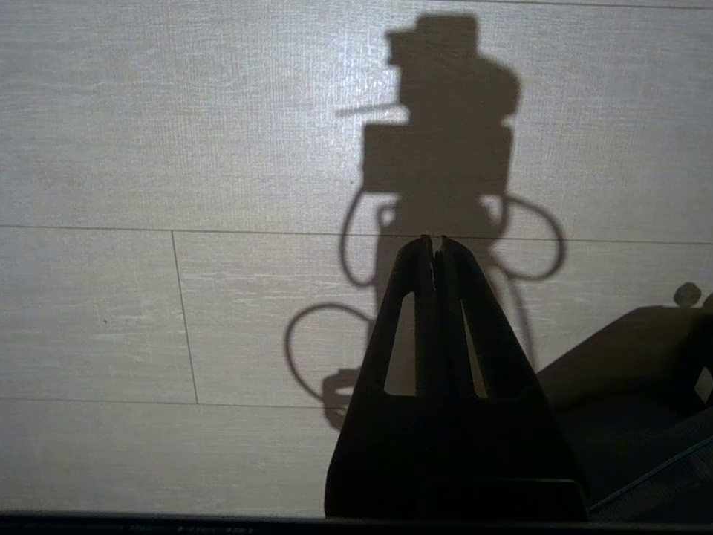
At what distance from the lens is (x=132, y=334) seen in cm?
50.7

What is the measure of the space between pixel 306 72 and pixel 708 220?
386 millimetres

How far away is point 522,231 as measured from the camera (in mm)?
440

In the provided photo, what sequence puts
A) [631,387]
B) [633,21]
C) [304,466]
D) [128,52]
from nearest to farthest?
[633,21], [128,52], [631,387], [304,466]

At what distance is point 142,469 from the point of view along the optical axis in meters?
0.57

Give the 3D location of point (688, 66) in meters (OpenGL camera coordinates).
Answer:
(0.274, 0.166, -0.378)

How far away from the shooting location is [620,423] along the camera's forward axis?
1.422 ft

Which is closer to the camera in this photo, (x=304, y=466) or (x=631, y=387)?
(x=631, y=387)

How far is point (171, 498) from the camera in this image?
23.07 inches

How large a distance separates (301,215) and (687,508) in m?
0.36

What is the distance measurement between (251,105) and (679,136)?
37.0 cm

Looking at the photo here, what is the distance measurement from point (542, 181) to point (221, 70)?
0.954 ft

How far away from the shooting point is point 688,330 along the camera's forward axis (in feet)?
1.52

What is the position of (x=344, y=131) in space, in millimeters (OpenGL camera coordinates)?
(-10, 117, -418)

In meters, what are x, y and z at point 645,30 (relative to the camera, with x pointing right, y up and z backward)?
(0.233, 0.190, -0.371)

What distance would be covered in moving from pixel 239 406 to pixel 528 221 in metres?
0.36

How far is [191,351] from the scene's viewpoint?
0.51 meters

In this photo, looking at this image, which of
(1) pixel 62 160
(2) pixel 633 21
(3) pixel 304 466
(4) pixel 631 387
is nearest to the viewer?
(2) pixel 633 21

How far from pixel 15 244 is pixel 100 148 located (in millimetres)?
136

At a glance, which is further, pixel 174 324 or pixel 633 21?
pixel 174 324

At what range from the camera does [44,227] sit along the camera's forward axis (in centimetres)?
47.1

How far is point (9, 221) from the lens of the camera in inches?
18.57
